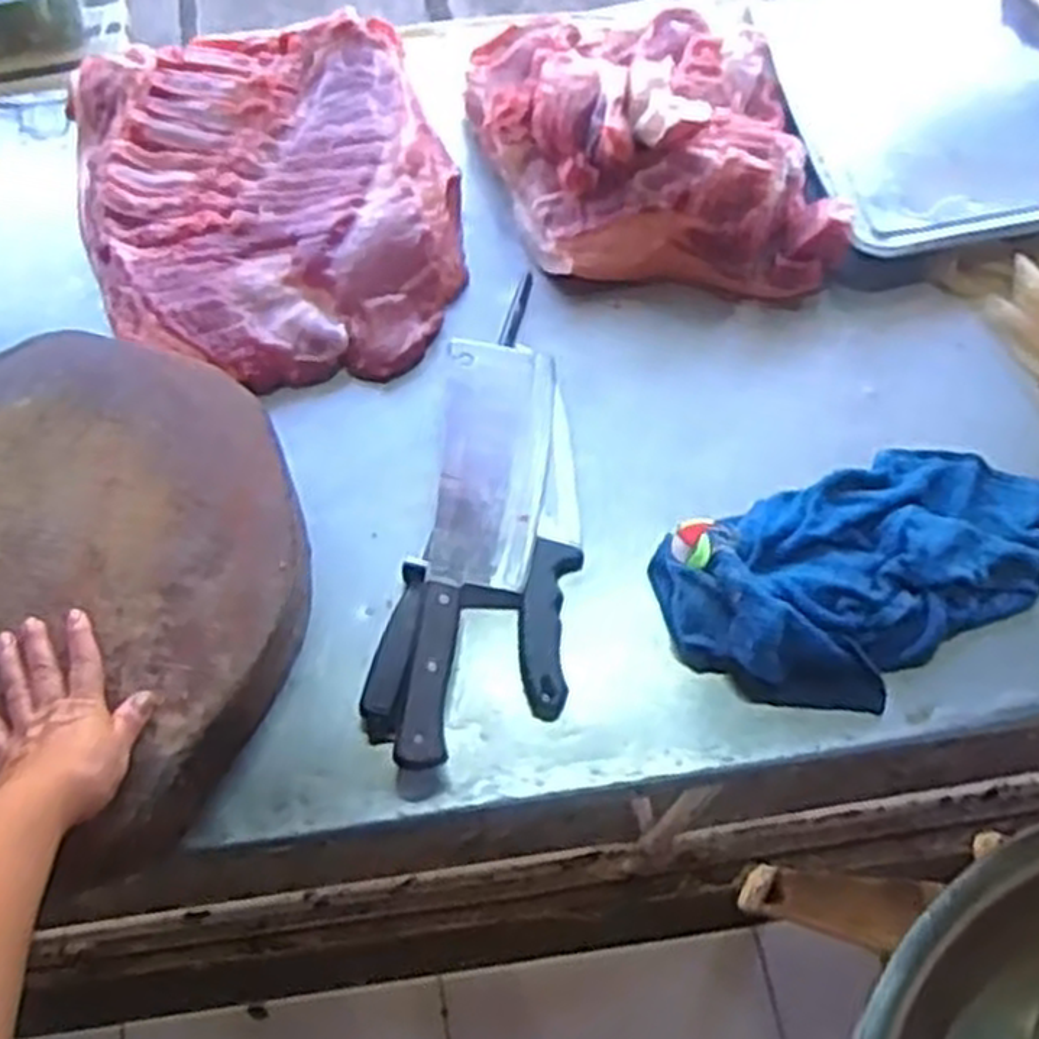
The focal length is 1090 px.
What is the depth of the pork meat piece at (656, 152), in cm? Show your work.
Edges: (472, 54), (848, 248)
Real size ≈ 37.0 cm
Apparent size = √((848 - 472)² + (248 - 54)²) = 423 px
Depth = focal length × real size / apparent size = 1090 × 37.0 / 423 = 95.3 cm
